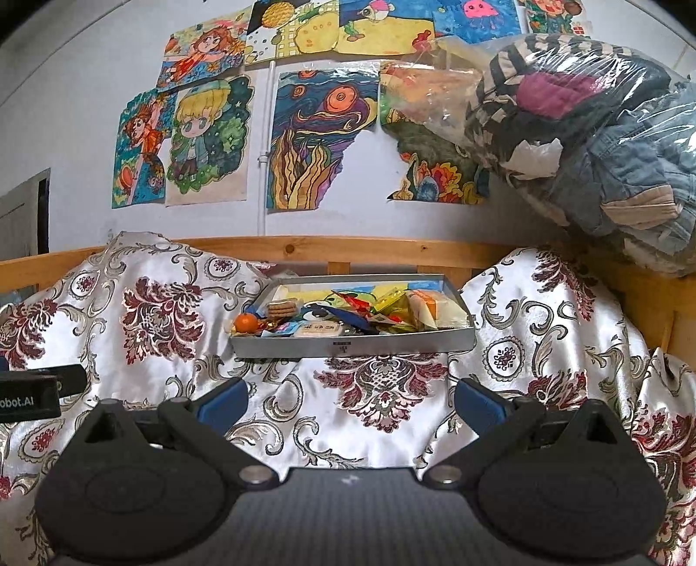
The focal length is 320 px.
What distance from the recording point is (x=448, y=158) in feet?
2.23

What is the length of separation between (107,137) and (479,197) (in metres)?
1.17

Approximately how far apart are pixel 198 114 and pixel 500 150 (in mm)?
770

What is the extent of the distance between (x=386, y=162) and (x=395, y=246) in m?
0.21

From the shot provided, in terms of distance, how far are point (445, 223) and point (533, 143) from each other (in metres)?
0.33

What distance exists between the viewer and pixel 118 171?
772 mm

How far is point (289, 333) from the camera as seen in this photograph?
0.48 metres

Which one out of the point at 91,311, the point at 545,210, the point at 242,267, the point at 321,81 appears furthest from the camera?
the point at 321,81

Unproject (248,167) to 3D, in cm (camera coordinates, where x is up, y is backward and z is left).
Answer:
(33.4, -73.2, 25.8)

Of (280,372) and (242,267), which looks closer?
(280,372)

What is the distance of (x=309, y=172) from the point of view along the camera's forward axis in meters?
0.72

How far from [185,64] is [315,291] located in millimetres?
813

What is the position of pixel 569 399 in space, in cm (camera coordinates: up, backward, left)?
(-9.2, -24.4, -20.5)

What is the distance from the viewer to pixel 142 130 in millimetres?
738

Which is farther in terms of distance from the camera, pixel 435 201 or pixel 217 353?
pixel 435 201

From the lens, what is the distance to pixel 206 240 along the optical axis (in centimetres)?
71.2

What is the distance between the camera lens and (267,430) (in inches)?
13.14

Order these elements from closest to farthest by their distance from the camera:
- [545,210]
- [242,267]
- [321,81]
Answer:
[545,210], [242,267], [321,81]

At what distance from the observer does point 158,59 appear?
683 mm

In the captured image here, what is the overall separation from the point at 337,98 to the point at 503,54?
1.383ft

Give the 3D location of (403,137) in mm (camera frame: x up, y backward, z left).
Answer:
(383, -681, -121)

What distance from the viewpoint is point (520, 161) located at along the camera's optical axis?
43.1 cm

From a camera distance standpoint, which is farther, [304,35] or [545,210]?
[304,35]
